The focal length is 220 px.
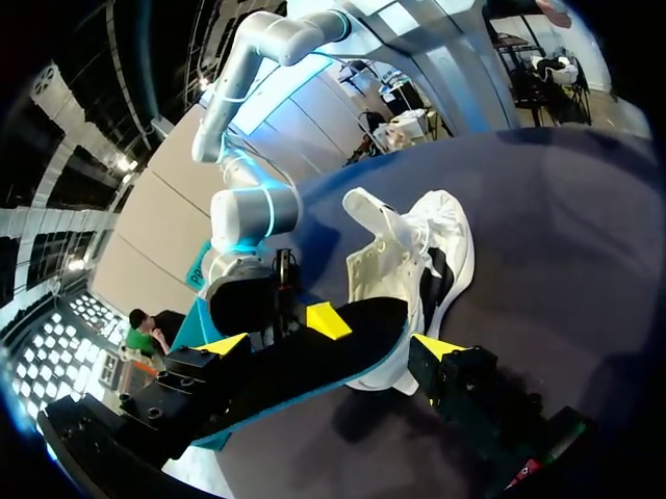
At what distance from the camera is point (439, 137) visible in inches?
70.34

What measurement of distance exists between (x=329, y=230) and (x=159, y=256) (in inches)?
86.60

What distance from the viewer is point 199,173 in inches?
70.66

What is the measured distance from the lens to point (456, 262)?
229 millimetres

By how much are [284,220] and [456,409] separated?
0.374m

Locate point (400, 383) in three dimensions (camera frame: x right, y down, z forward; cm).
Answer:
(7.3, 13.5, 19.5)

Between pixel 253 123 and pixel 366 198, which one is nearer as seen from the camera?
pixel 366 198

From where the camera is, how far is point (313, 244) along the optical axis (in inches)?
22.34

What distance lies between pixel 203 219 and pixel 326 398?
2203mm

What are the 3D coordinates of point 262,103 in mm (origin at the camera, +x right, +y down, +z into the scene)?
(-604, -1340, 1540)

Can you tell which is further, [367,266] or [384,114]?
[384,114]

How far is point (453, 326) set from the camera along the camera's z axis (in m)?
0.224

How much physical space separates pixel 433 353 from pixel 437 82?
0.833 meters

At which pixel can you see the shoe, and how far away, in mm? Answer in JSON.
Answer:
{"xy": [416, 243], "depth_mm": 207}

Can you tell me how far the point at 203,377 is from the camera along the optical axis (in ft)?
0.191

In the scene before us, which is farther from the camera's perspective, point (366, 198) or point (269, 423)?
point (269, 423)

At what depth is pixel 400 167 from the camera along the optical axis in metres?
0.500

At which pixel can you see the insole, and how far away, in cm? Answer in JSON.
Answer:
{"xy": [312, 381], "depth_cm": 11.9}

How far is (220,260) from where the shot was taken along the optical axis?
33.6 centimetres
